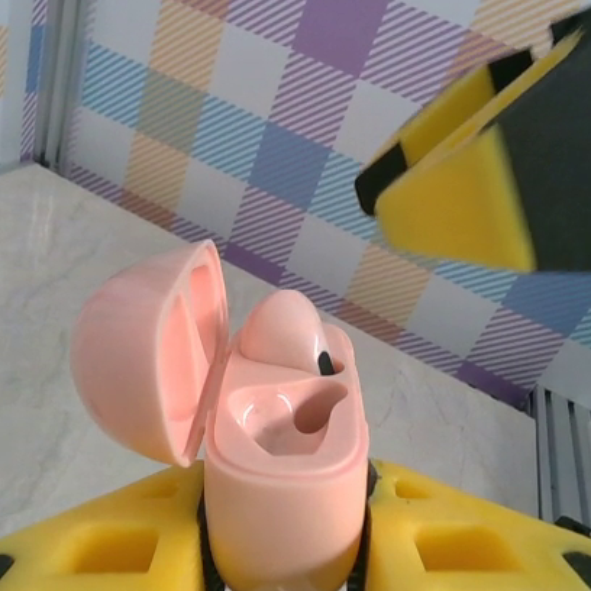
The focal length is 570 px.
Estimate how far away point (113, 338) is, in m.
0.064
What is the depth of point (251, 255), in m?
0.787
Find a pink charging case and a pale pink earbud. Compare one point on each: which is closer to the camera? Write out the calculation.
Pink charging case: pixel (162, 378), depth ~ 6.4 cm
Pale pink earbud: pixel (281, 335), depth ~ 8.5 cm
Depths: 6.4 < 8.5
Closer: pink charging case
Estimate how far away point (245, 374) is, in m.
0.081
